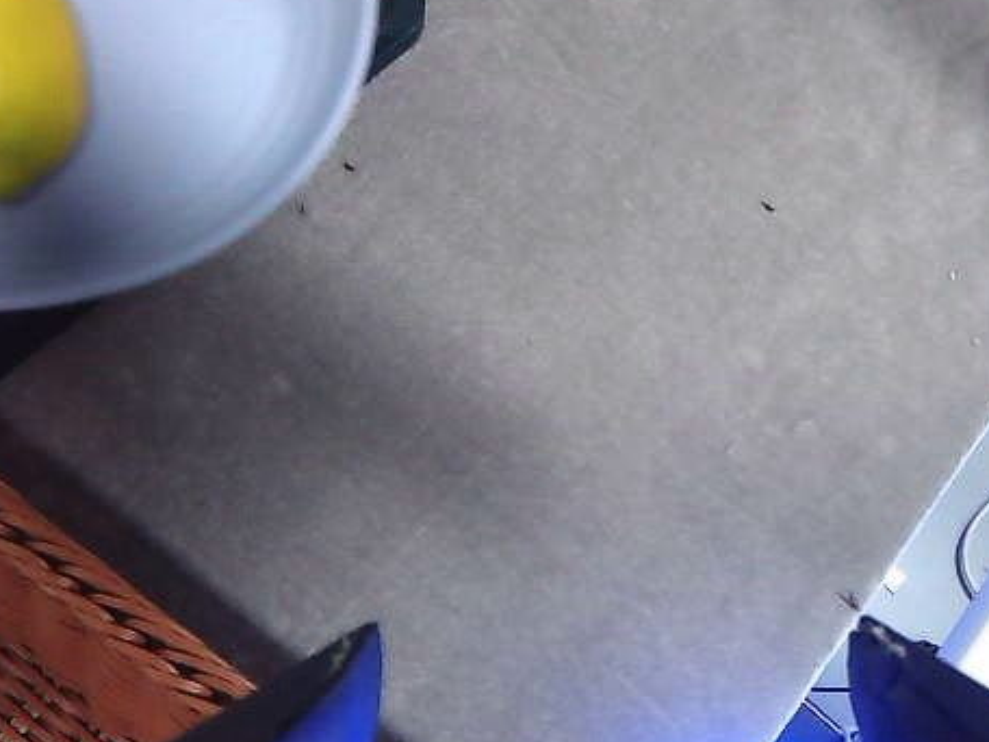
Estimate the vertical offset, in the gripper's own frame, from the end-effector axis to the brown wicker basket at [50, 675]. 95 mm down.
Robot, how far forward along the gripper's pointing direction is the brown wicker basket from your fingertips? 141 mm.
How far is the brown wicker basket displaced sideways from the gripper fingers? 171 mm to the left.
